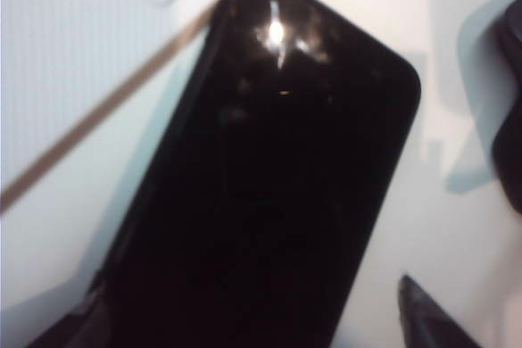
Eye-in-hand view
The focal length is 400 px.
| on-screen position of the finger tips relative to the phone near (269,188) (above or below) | below |
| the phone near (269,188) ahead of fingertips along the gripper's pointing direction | 1.6 inches |
